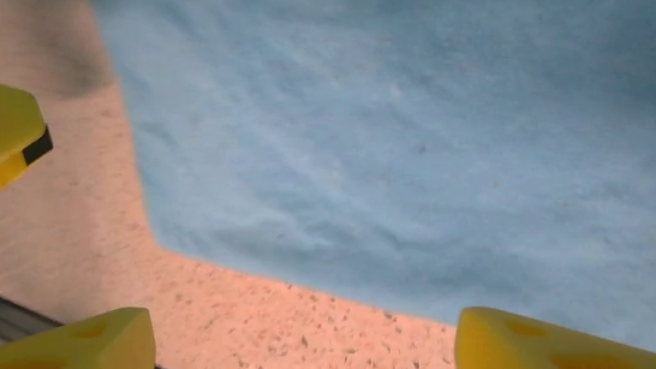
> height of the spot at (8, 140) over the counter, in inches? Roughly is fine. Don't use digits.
four inches
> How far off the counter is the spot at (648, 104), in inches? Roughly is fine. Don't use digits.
zero inches
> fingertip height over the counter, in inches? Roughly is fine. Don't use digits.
four inches
